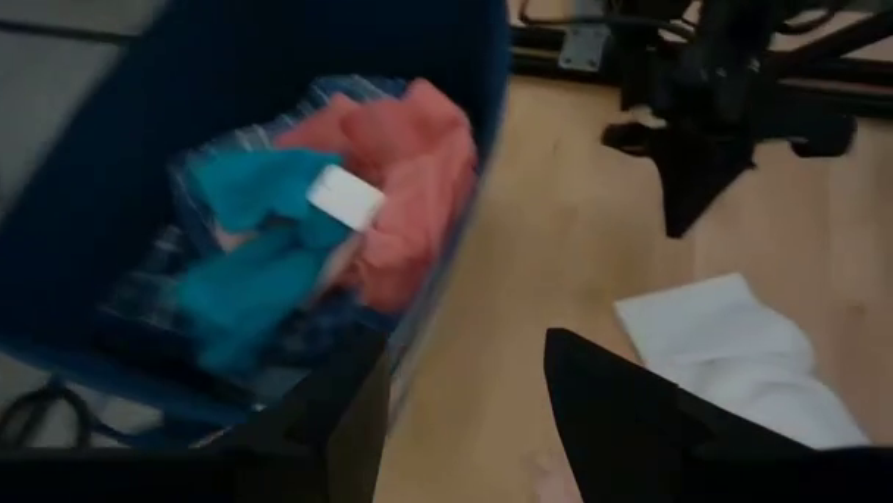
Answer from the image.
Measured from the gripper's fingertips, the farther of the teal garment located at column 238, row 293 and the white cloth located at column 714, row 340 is the white cloth.
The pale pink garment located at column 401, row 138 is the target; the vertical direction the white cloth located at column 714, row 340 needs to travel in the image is up.
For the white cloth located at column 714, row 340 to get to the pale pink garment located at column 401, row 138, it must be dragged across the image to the left.
